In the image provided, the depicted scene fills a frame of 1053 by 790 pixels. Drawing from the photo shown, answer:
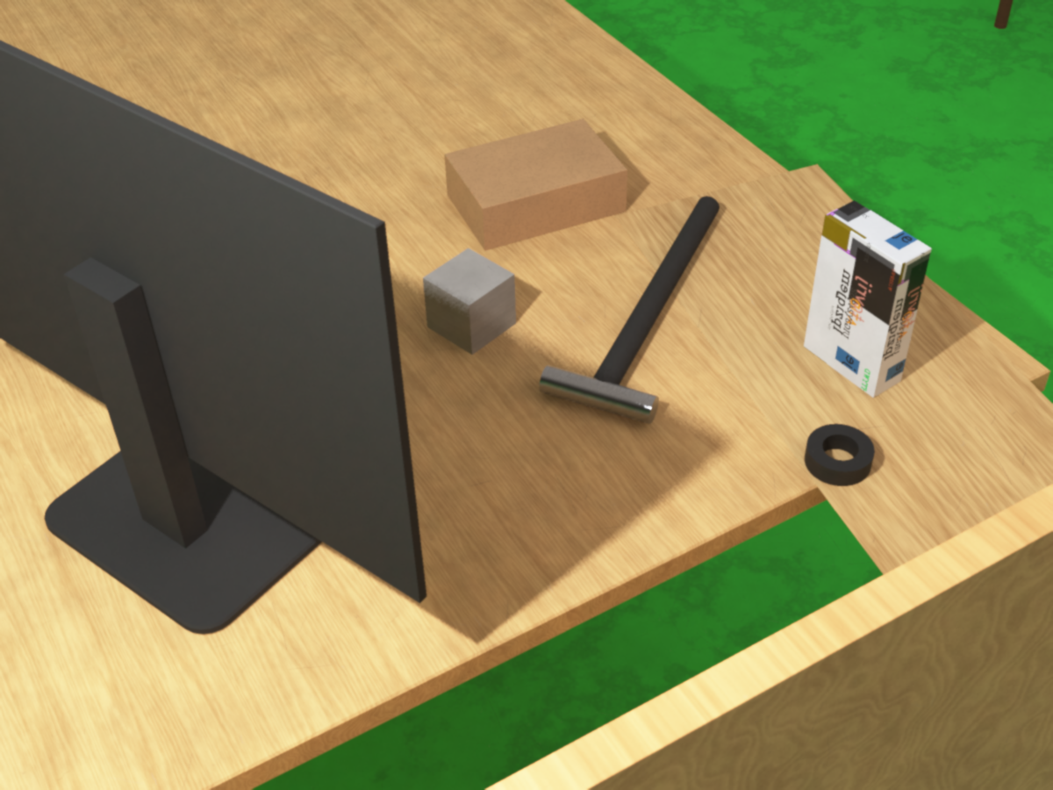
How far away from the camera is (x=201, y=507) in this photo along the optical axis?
45.26 inches

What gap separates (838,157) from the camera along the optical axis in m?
2.696

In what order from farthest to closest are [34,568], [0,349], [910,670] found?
[0,349], [34,568], [910,670]

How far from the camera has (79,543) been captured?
45.74 inches

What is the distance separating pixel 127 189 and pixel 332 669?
405 millimetres

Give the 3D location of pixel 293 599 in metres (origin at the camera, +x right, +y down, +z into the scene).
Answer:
(-0.192, 0.168, 1.127)

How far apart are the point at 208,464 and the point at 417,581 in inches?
8.81

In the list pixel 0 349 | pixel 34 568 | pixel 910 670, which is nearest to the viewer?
pixel 910 670

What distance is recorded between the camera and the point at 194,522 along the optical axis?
1150 mm

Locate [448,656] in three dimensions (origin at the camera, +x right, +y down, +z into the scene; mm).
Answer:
(-62, 207, 1083)

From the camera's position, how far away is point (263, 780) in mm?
1034

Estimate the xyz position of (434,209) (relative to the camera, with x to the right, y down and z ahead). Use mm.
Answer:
(-102, -206, 1519)

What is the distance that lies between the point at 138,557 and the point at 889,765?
2.278 ft

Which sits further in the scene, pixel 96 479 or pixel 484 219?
pixel 484 219

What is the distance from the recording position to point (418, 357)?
1.340 meters

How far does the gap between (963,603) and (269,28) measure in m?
1.454

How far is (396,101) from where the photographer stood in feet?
5.524

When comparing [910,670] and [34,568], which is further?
[34,568]

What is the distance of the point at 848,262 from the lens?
4.040ft

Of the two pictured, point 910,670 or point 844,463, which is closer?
point 910,670

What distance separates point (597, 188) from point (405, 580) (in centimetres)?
61.9

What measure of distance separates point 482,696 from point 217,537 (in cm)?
72.7

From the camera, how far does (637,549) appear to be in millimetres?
1158
